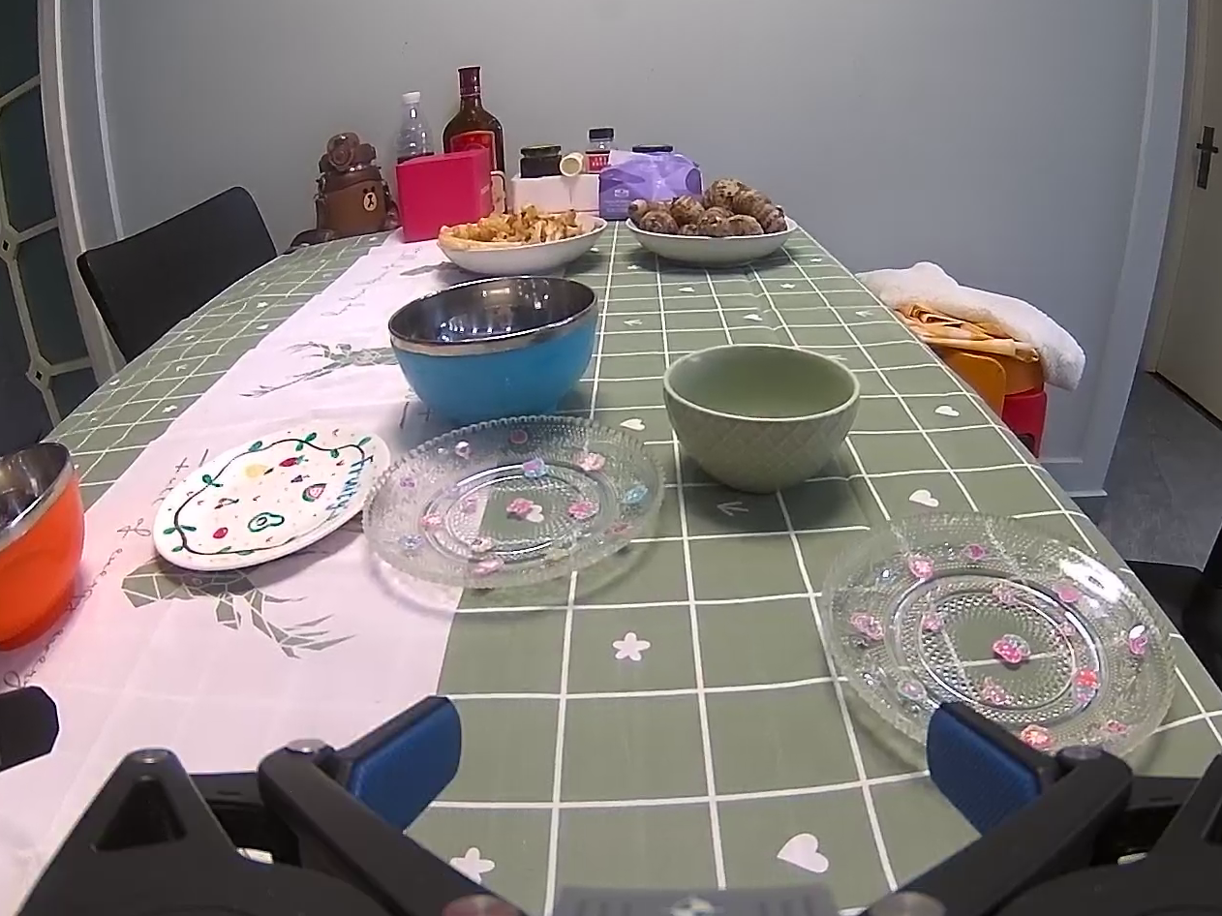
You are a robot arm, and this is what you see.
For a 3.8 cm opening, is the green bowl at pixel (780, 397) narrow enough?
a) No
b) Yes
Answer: a
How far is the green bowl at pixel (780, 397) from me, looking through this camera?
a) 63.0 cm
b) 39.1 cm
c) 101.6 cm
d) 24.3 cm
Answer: b
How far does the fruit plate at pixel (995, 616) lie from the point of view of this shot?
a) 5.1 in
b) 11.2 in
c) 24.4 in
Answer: b
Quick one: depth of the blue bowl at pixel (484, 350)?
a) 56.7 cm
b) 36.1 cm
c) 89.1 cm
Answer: b
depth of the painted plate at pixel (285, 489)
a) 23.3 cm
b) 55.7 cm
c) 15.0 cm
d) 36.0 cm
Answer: d
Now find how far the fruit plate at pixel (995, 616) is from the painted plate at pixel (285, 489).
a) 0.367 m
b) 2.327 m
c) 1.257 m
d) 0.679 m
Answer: a
